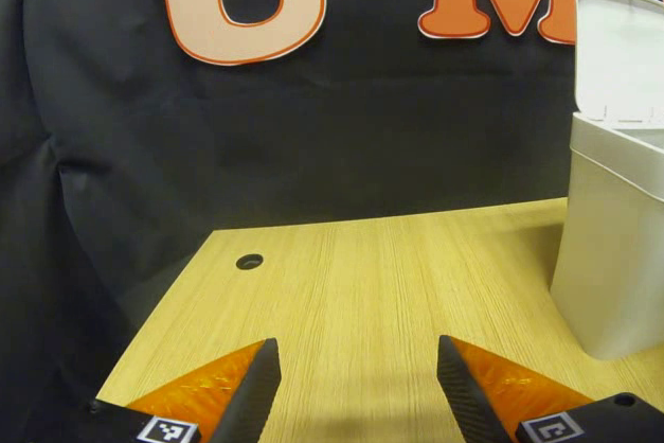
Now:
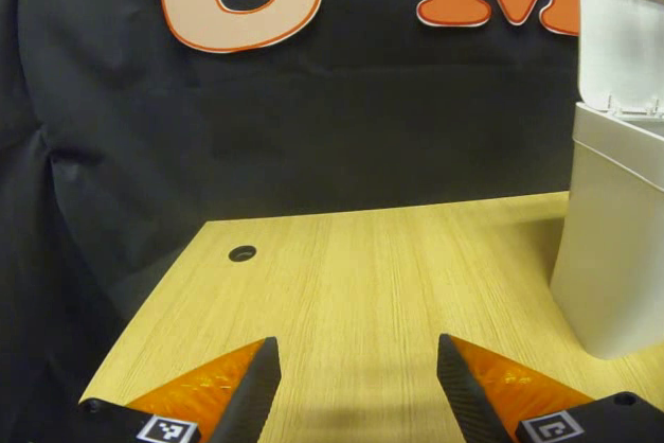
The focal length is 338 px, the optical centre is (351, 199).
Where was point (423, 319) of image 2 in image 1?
[426, 324]
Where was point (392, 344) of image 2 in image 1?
[397, 348]
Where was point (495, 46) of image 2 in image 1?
[495, 56]
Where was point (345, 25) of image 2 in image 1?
[349, 38]
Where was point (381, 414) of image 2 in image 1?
[387, 416]
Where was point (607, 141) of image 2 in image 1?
[602, 150]
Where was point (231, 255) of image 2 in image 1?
[239, 264]
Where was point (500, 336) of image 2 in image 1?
[502, 339]
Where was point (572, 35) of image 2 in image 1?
[569, 44]
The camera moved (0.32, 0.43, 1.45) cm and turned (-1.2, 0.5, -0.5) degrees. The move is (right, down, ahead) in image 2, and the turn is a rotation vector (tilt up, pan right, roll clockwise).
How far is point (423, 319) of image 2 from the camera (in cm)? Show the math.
Same point in image 1: (426, 324)
Lens distortion: too large to triangulate
Depth ≈ 41.8 cm
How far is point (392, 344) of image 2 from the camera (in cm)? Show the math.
Same point in image 1: (397, 348)
Lens distortion: too large to triangulate
Depth ≈ 37.9 cm
